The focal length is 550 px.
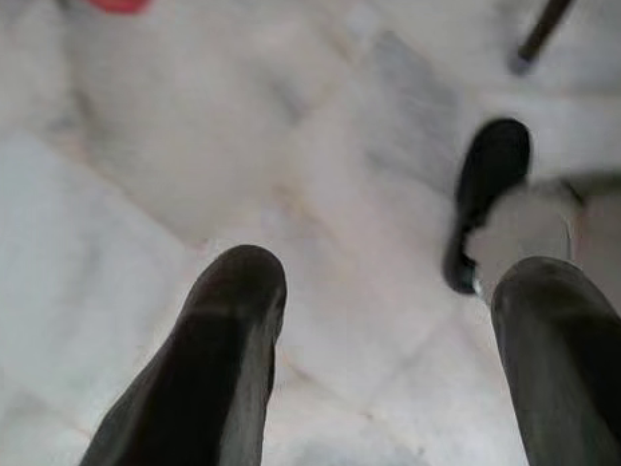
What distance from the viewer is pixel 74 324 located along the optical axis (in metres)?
0.68

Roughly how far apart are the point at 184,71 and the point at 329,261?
27.1cm

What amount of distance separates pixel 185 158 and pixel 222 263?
56.3 cm

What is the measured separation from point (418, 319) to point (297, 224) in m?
0.18

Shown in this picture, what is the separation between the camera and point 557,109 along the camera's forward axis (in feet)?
1.86

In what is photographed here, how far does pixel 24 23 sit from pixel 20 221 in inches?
9.03

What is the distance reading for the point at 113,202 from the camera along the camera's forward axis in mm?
661

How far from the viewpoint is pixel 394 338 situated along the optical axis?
626mm

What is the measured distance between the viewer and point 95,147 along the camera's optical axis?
656 mm

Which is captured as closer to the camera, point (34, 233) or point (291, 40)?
point (291, 40)

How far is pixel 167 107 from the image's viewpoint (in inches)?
25.10

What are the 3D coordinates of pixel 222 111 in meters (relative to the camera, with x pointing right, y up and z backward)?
(-0.099, 0.136, -0.628)

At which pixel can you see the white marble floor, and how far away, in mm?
(119, 208), 660 mm

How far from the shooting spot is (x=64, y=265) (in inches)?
26.69

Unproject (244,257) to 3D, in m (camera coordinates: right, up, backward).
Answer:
(-0.012, -0.005, -0.101)

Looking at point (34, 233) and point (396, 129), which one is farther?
point (34, 233)

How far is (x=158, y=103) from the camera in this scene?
63.9 centimetres
